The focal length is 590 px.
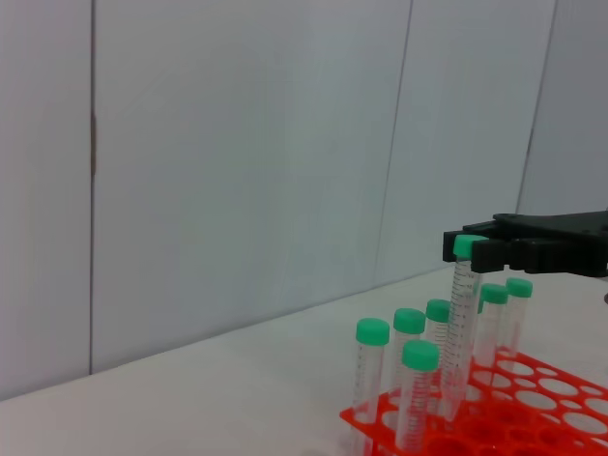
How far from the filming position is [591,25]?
900mm

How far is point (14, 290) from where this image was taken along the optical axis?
1.473 feet

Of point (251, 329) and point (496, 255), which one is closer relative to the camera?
point (496, 255)

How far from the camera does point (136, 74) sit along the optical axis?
1.547ft

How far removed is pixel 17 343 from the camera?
461mm

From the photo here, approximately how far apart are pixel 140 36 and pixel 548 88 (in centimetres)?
71.2

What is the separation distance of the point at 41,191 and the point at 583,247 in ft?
1.226

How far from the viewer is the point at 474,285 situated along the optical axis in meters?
0.372

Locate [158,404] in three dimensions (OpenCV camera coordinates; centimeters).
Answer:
(-11.6, 14.0, 46.9)

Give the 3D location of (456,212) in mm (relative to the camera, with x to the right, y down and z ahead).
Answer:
(226, -24, 876)

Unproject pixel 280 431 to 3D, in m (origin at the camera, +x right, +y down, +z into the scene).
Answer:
(-0.018, 0.156, 0.452)

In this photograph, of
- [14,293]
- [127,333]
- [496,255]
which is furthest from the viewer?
[127,333]

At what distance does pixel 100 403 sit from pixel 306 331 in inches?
9.27

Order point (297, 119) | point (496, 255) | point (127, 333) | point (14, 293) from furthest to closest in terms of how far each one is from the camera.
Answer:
point (297, 119) → point (127, 333) → point (14, 293) → point (496, 255)

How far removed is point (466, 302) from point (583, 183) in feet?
2.176

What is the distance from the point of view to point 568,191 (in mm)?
952

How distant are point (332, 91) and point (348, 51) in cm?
4.5

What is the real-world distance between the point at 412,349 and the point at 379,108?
405 mm

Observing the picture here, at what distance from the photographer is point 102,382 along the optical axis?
0.491 meters

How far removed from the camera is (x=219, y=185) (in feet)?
1.827

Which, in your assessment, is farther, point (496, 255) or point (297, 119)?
point (297, 119)

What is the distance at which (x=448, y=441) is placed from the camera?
1.237 ft

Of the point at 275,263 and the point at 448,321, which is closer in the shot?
the point at 448,321
